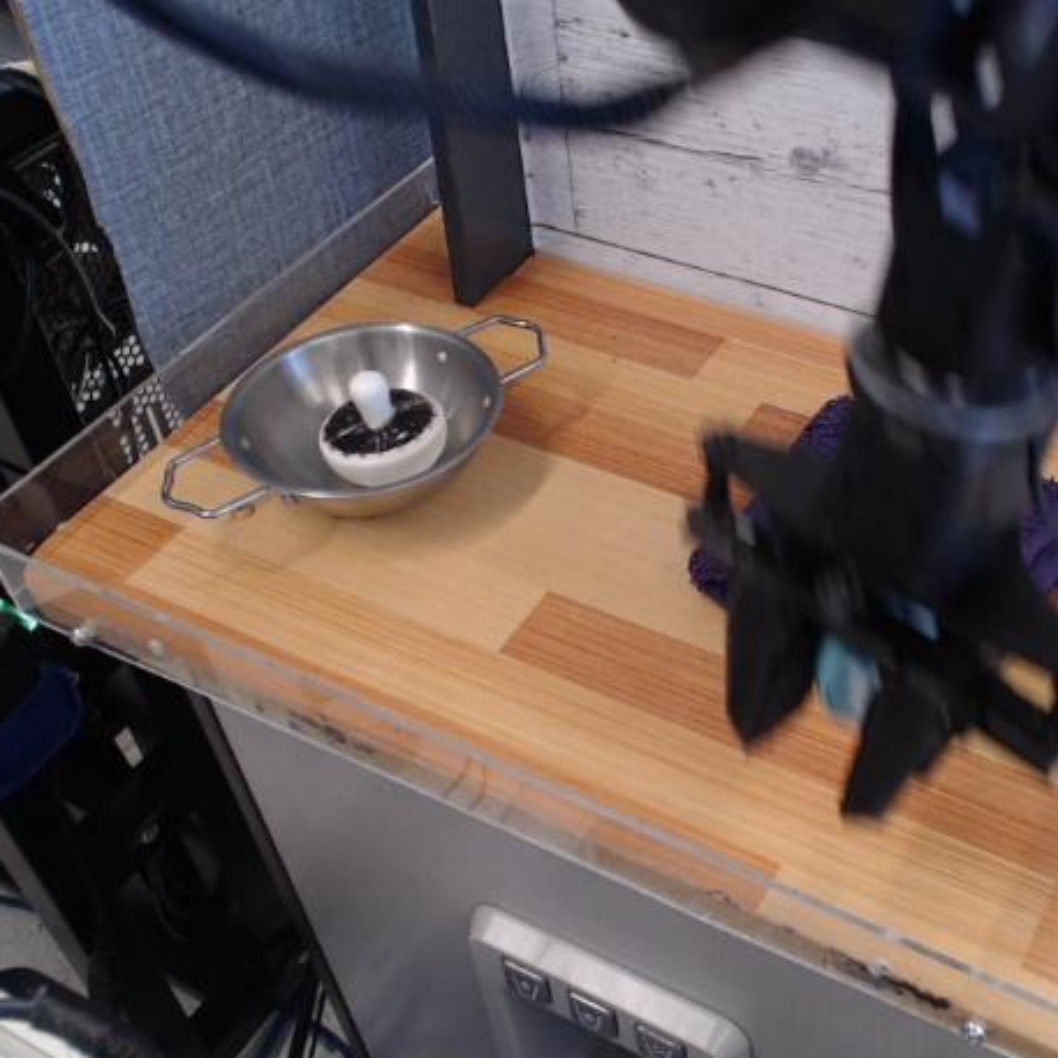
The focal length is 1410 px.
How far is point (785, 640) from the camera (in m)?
0.321
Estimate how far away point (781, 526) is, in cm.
31.2
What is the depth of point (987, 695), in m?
0.292
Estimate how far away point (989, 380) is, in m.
0.255
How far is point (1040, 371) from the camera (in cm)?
26.6
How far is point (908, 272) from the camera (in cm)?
25.6
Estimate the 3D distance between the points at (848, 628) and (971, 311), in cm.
8.7
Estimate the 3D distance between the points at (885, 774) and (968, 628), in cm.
4.4
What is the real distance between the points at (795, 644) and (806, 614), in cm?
1.3
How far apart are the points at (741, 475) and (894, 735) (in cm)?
6.5
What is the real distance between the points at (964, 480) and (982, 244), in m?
0.047
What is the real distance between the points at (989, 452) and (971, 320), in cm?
3.2
